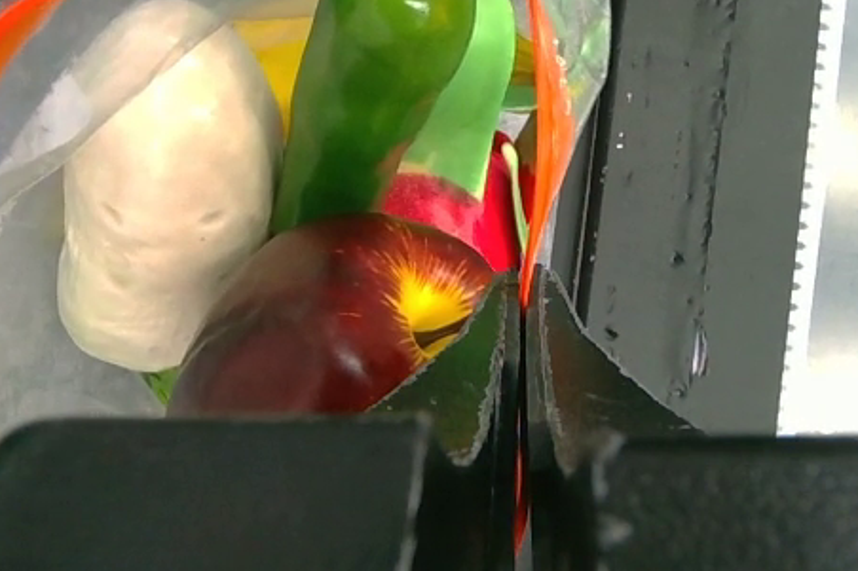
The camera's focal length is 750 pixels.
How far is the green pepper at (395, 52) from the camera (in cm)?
15.4
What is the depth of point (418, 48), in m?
0.15
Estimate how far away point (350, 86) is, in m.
0.16
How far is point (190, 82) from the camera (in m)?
0.17
